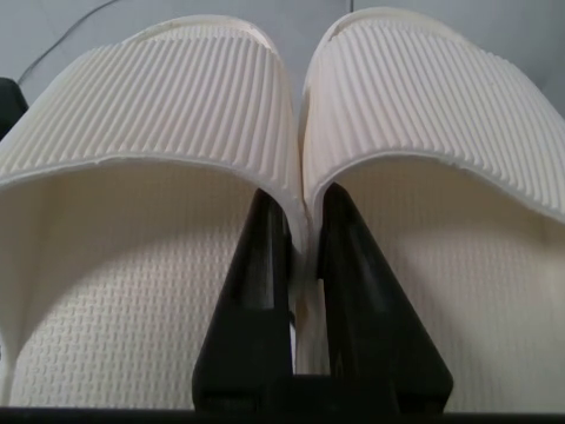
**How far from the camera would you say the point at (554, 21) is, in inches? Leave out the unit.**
12.2

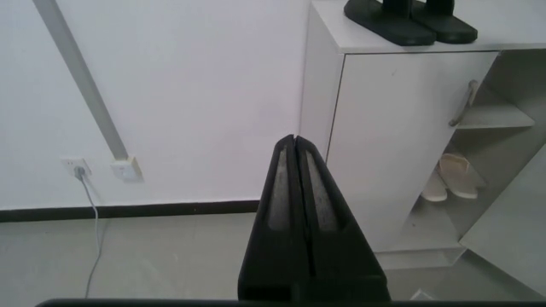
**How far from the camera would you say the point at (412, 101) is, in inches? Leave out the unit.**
21.4

